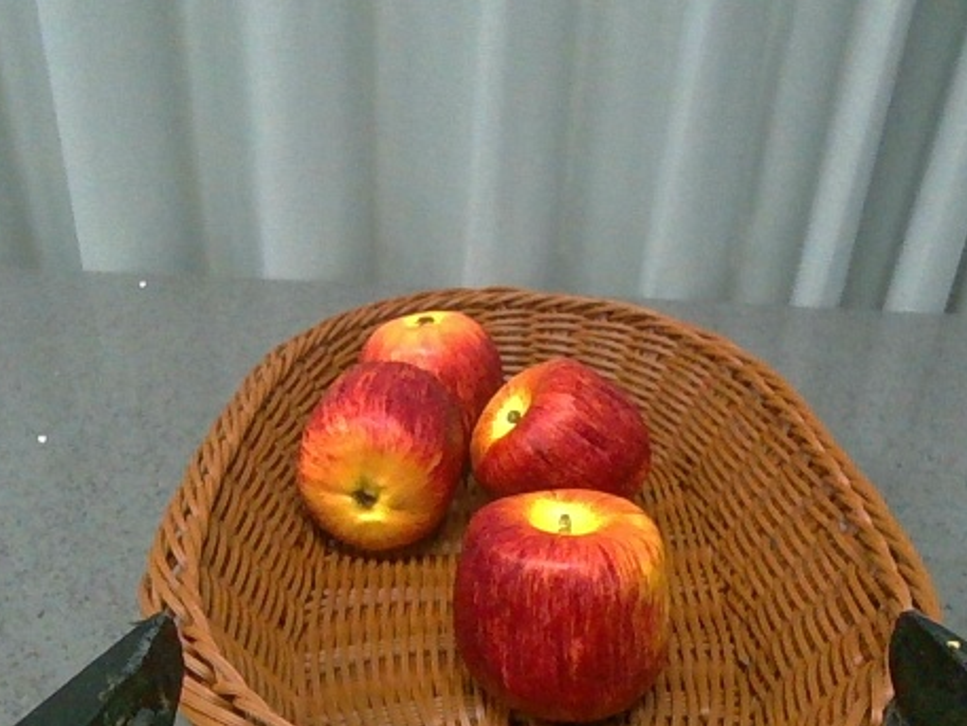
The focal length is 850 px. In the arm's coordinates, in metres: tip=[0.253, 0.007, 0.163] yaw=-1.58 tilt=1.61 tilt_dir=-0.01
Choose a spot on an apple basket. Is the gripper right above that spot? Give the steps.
Apple basket: at (326, 682)
Spot straight below the gripper: below the picture
Error right in the picture ≈ -0.043 m
Error up in the picture ≈ 0.131 m
Picture right, in the arm's axes = (cos(yaw), sin(yaw)) = (cos(-1.58), sin(-1.58)) = (-0.009, -1.000)
Picture up, in the arm's axes = (-sin(yaw), cos(yaw)) = (1.000, -0.009)
Move = error right · picture right + error up · picture up = -0.043 · (-0.009, -1.000) + 0.131 · (1.000, -0.009) = (0.131, 0.042) m
Target = tip + move = (0.253, 0.007) + (0.131, 0.042) = (0.384, 0.049) m
Distance to move = √(0.131² + 0.042²) = 0.138 m
Lined up (within 0.02 m)? 0.138 ≥ 0.02, so no
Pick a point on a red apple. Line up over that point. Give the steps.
Red apple: at (384, 443)
Spot straight below the gripper: below the picture
Error right in the picture ≈ -0.028 m
Error up in the picture ≈ 0.196 m
Picture right, in the arm's axes = (cos(yaw), sin(yaw)) = (cos(-1.58), sin(-1.58)) = (-0.009, -1.000)
Picture up, in the arm's axes = (-sin(yaw), cos(yaw)) = (1.000, -0.009)
Move = error right · picture right + error up · picture up = -0.028 · (-0.009, -1.000) + 0.196 · (1.000, -0.009) = (0.196, 0.026) m
Target = tip + move = (0.253, 0.007) + (0.196, 0.026) = (0.449, 0.033) m
Distance to move = √(0.196² + 0.026²) = 0.198 m
Lined up already (within 0.02 m)? 0.198 ≥ 0.02, so no
